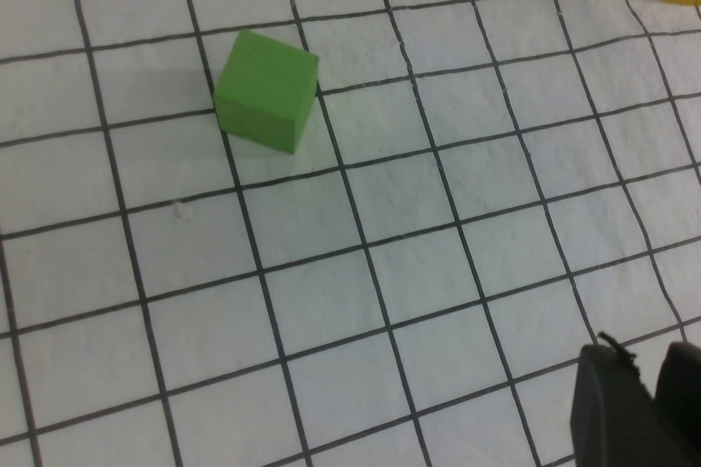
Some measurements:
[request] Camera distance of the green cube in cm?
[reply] 24.0 cm
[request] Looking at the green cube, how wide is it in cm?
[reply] 3.8 cm
